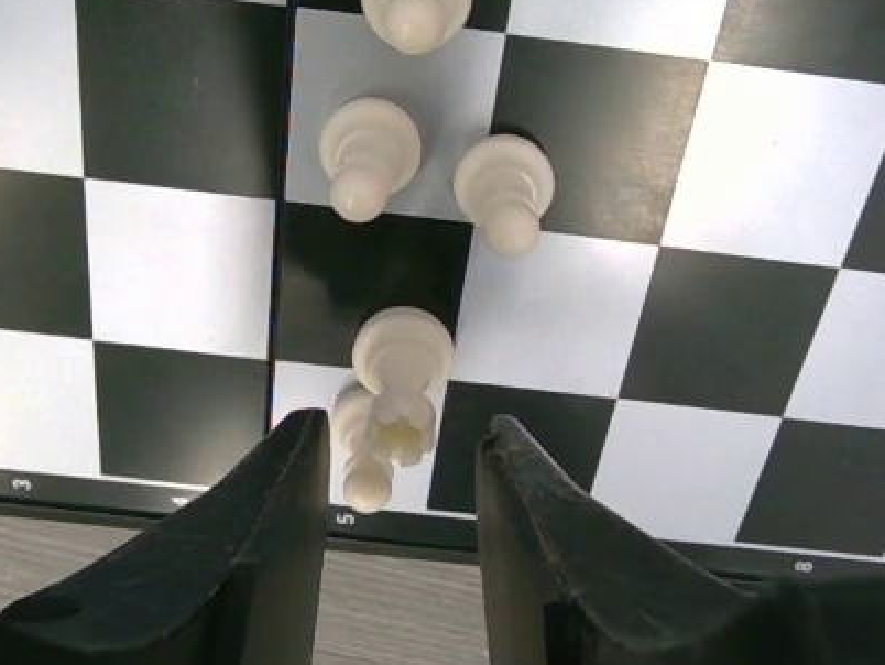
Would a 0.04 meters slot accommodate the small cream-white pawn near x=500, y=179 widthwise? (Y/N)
Y
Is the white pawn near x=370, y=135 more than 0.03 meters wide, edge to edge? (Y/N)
N
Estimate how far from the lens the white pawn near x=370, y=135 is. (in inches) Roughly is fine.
About 6 inches
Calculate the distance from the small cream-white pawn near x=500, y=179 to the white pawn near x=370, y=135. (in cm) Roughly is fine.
About 2 centimeters
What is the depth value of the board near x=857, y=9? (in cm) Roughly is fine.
About 14 centimeters
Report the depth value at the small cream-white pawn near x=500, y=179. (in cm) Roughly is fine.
About 15 centimeters
